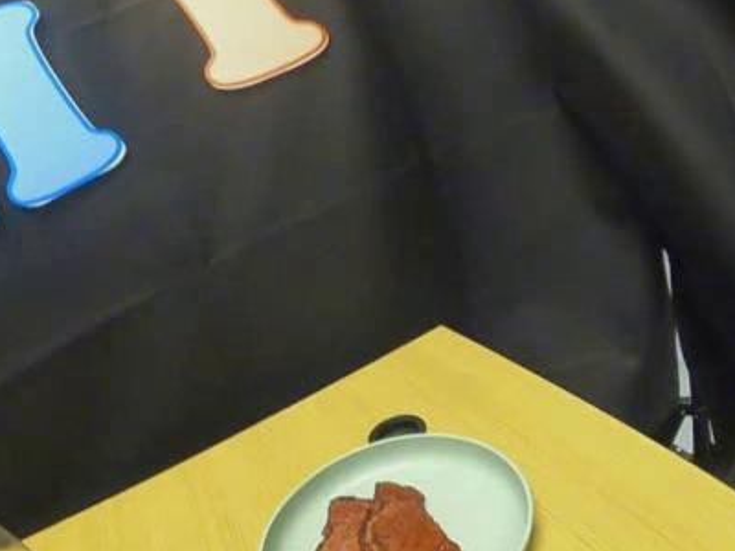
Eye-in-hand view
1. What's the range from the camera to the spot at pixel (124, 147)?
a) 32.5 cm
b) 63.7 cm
b
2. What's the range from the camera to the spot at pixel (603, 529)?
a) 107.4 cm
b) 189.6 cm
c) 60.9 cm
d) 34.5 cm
d
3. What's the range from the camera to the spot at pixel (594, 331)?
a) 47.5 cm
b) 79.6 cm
b
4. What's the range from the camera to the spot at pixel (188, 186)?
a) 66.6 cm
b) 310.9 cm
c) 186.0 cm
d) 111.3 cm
a
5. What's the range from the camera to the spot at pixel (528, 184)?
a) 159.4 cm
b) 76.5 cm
b
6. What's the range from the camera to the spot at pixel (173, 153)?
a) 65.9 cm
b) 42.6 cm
a
